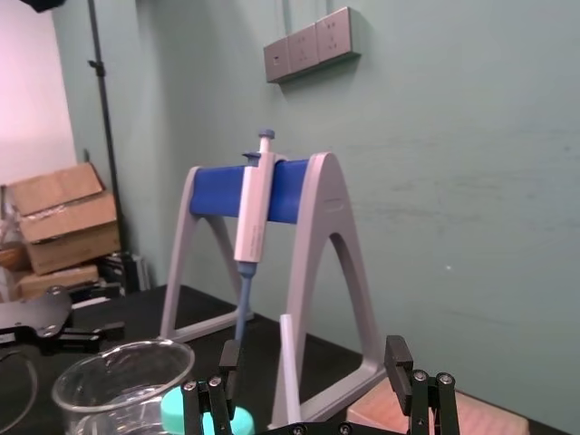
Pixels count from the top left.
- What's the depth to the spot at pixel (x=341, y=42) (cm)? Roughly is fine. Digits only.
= 72
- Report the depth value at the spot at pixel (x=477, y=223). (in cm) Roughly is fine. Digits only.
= 63
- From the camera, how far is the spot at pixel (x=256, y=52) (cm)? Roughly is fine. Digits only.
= 96
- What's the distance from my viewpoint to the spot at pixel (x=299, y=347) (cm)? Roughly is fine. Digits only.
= 34
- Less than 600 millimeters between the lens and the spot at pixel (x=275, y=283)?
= nope
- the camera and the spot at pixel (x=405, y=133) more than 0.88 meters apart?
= nope
